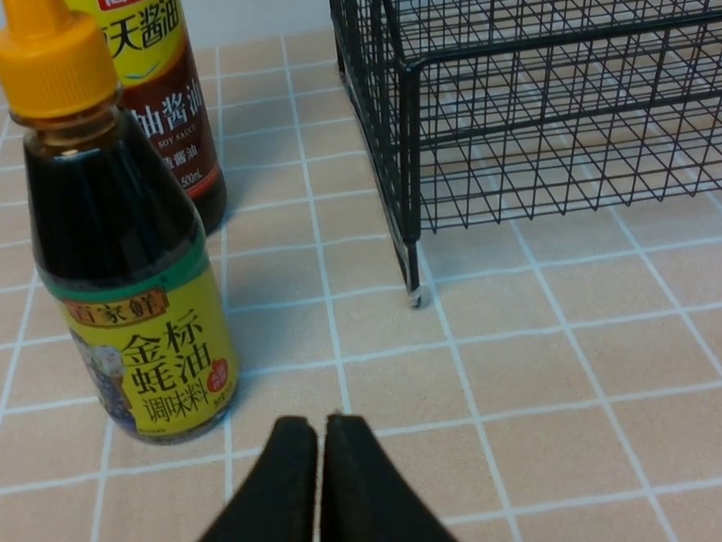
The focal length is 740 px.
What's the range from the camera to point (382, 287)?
33.6 cm.
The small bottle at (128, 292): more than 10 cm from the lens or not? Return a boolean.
True
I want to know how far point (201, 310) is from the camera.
24.7 cm.
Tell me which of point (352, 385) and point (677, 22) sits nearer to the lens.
Point (677, 22).
